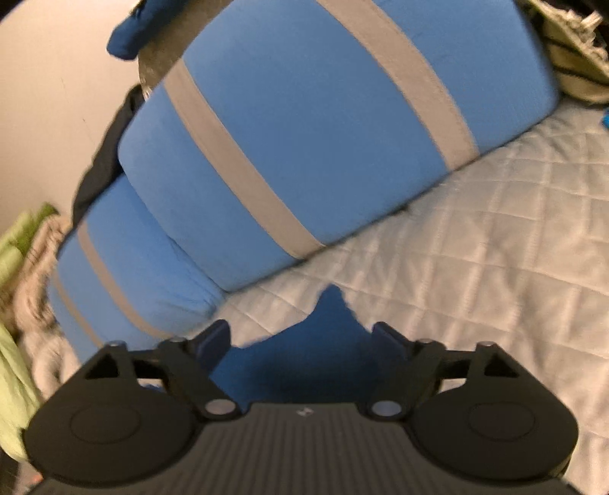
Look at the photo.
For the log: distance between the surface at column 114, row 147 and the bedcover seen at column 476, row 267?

approx. 50.5 cm

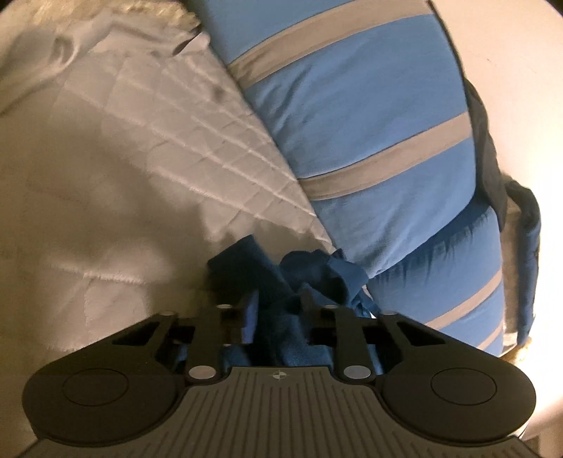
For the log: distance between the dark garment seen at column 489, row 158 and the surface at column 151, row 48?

approx. 54.5 cm

